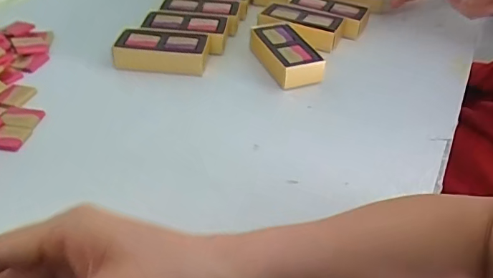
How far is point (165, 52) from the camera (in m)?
0.57
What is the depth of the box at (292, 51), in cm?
59.8
